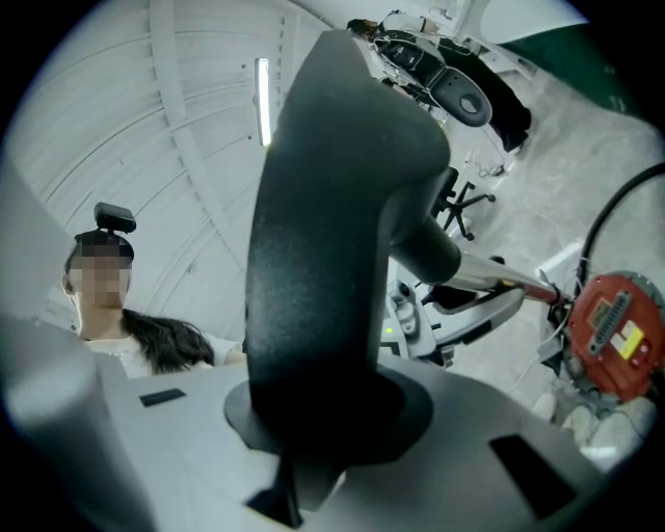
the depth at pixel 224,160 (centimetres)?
158.3 centimetres
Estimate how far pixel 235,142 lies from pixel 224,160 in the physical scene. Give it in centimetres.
29.3 centimetres
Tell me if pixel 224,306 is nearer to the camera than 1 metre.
no
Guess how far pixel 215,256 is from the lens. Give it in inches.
86.1 inches
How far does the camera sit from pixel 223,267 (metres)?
2.487 metres
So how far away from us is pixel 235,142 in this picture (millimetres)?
1575 millimetres
